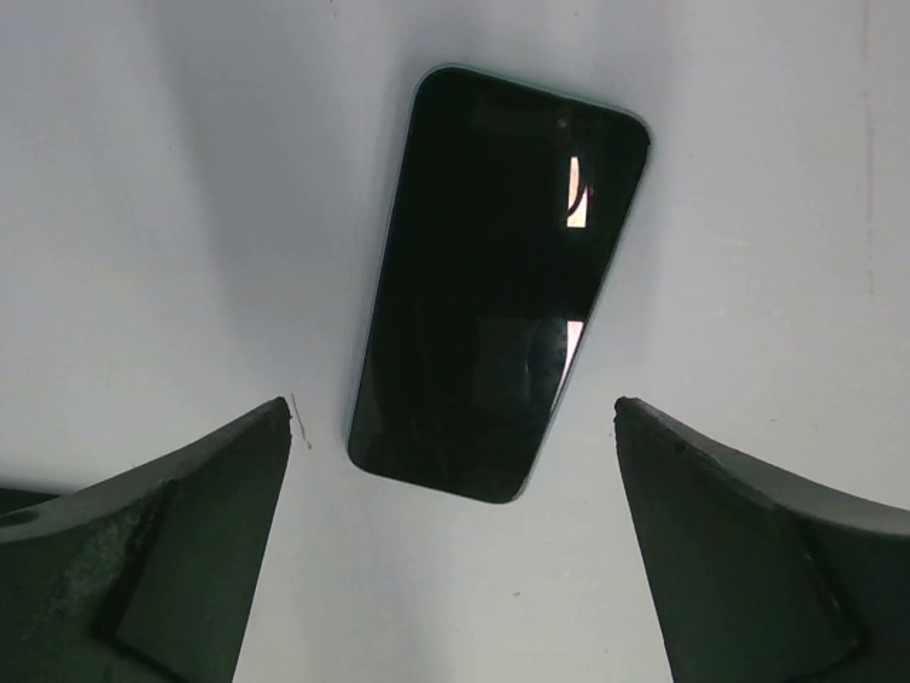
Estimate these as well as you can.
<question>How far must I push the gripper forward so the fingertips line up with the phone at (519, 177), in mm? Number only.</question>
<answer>60</answer>
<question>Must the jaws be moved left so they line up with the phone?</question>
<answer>no</answer>
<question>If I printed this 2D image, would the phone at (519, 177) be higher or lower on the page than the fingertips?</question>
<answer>higher</answer>
